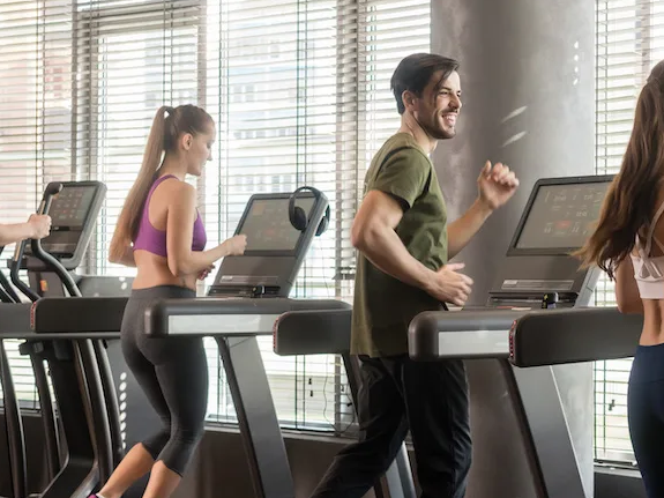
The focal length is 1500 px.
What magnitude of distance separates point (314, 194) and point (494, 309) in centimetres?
128

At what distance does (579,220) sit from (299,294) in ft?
8.74

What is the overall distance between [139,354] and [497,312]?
1.49m

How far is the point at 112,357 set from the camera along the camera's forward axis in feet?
19.8

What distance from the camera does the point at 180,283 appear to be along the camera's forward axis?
4803 mm

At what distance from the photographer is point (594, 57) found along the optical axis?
5.10 m

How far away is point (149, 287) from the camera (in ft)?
15.8

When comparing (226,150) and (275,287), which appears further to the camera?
(226,150)

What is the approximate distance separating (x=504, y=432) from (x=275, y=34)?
2.59 m

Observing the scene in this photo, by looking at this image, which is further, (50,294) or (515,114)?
(50,294)

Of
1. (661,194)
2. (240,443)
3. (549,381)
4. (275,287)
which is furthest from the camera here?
(240,443)

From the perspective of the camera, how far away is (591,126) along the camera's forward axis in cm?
508

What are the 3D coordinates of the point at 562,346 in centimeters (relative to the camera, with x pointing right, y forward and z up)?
(54, 349, -23)

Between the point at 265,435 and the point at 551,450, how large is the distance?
59.7 inches

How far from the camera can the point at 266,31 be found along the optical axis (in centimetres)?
688

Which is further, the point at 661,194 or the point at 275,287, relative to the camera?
the point at 275,287

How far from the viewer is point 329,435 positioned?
6.30m

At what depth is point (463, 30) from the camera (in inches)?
199

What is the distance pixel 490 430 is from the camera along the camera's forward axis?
4.99m

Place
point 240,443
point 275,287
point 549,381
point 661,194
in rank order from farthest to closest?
point 240,443, point 275,287, point 549,381, point 661,194

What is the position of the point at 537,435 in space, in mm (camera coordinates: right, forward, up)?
(581, 4206, -525)

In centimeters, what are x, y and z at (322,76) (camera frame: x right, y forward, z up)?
(-4, 665, 76)

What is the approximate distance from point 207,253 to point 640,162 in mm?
1972
